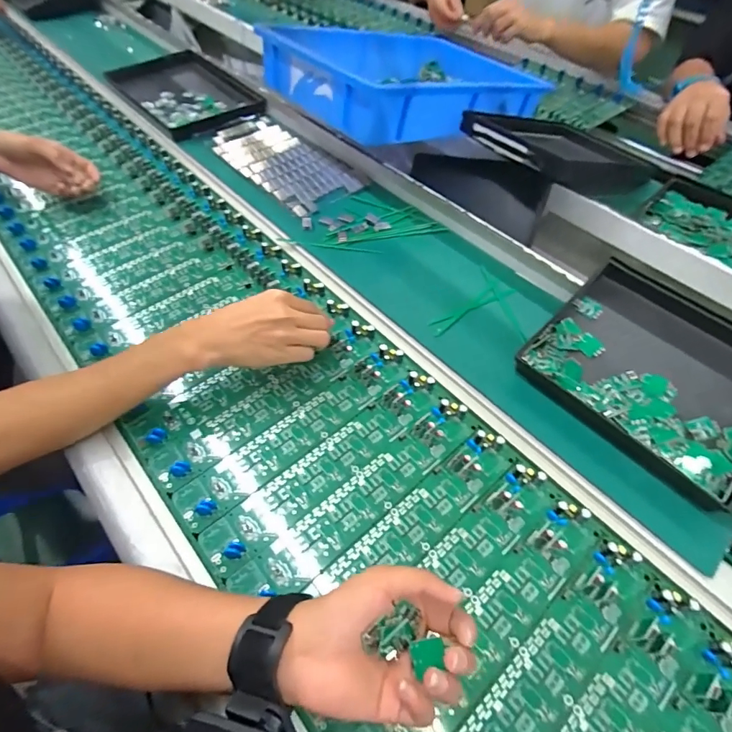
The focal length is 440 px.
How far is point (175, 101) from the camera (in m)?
0.85
